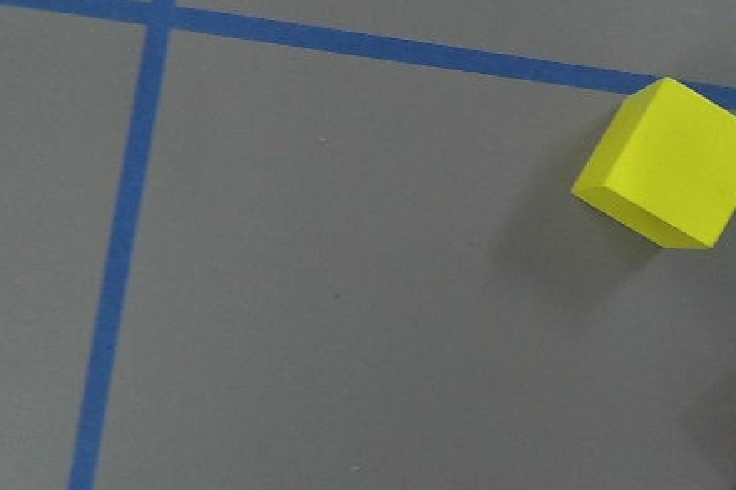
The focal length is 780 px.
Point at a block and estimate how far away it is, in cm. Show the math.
Pixel: (669, 171)
Edge pixels: (635, 229), (710, 103)
Size in pixels = √((710 − 635)² + (229 − 103)²) = 147 px
Real size ≈ 6.0 cm
Depth = focal length × real size / size in pixels = 780 × 6.0 / 147 = 31.8 cm
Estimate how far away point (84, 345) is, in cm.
32.1
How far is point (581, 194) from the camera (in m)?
0.333
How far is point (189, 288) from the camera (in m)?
0.326
